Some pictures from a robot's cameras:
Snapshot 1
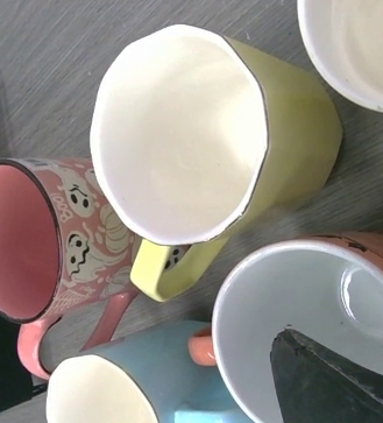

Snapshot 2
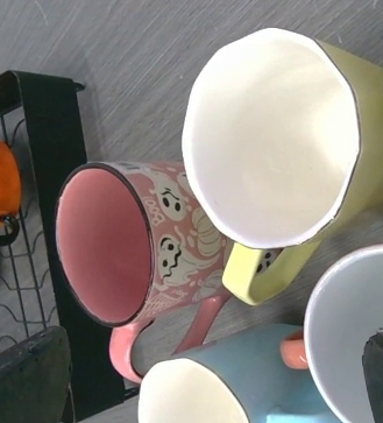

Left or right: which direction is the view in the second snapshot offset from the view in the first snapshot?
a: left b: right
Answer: a
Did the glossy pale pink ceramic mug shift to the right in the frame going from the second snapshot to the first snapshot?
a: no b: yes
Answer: a
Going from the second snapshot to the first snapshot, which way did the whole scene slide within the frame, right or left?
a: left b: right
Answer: a
